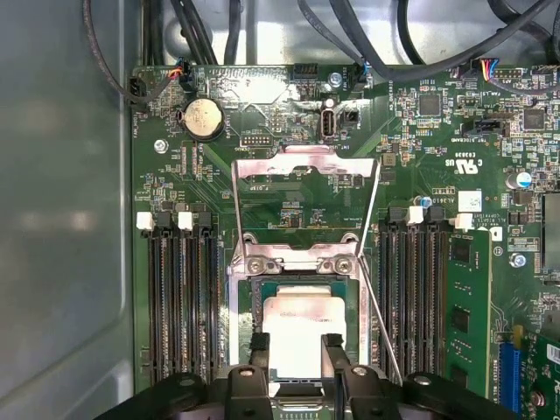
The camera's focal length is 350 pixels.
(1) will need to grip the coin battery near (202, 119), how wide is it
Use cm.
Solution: 2.2 centimeters
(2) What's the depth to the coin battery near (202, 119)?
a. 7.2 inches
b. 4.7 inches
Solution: a
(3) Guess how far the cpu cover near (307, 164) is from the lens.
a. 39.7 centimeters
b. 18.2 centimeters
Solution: b
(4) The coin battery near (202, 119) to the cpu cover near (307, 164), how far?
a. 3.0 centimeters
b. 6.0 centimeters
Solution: b
